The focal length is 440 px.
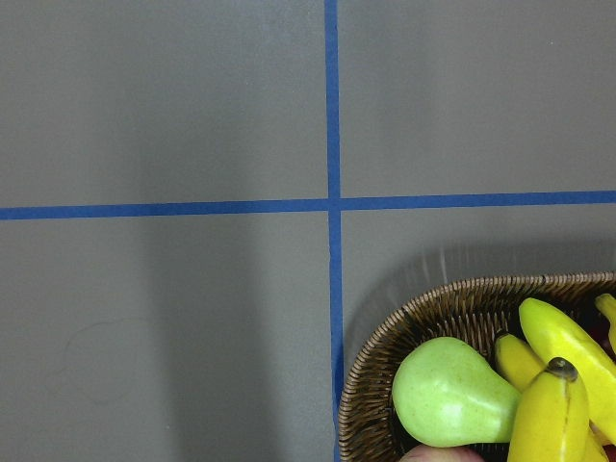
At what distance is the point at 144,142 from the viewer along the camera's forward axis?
361 millimetres

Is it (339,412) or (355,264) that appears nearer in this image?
(339,412)

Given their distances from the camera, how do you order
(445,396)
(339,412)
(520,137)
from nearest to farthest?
(445,396) → (339,412) → (520,137)

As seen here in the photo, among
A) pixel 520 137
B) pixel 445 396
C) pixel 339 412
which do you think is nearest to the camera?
pixel 445 396

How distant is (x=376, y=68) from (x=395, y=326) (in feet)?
0.663

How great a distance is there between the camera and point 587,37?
13.78 inches

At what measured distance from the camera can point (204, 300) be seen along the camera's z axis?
36.8 centimetres

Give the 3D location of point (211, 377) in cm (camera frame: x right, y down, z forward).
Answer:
(-8.1, 12.4, 37.2)

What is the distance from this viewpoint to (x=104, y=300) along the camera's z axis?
0.369 meters

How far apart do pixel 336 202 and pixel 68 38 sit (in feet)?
0.830

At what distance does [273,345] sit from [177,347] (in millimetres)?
81

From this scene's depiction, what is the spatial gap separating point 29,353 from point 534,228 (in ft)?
1.417

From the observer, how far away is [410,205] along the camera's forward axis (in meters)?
0.360

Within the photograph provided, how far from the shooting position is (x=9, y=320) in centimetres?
37.2

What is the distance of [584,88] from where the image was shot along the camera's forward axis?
0.352 meters

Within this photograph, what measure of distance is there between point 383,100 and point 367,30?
0.057m

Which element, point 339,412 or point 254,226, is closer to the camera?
point 339,412

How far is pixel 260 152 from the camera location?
0.360 m

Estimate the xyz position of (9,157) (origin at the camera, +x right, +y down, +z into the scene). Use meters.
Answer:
(-0.246, -0.059, 0.363)

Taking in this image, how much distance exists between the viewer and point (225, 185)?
1.187 feet

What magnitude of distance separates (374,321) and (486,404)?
0.346ft

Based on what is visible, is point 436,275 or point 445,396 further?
point 436,275

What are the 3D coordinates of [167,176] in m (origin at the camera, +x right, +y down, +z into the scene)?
(-0.114, -0.043, 0.362)
